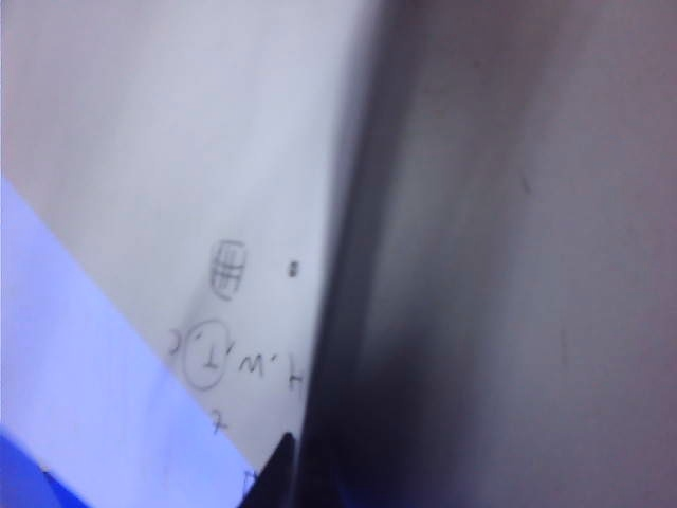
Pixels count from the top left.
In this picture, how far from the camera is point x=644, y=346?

I'd estimate 6.7 cm.

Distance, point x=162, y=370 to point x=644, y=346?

Best guess: 11.0 cm.

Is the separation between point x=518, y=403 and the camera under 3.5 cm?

no

